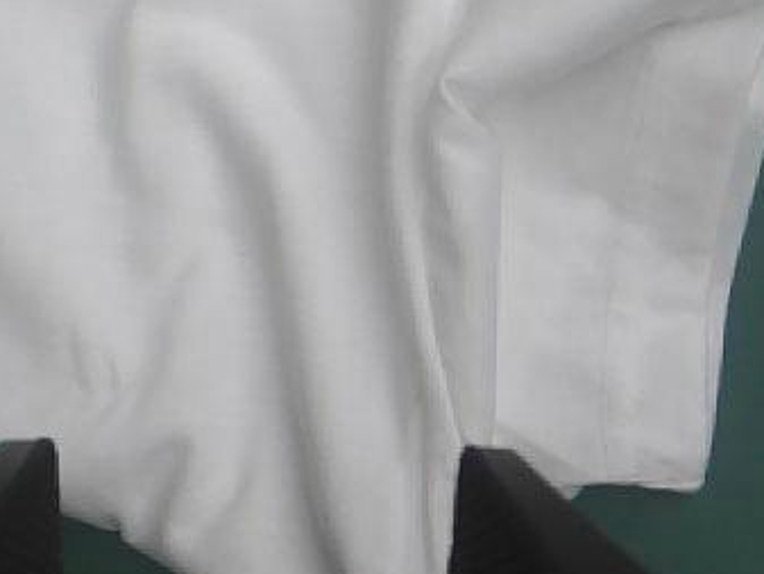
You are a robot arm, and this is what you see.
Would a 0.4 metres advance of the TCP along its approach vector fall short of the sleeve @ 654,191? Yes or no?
No.

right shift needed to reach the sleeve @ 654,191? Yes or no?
Yes.

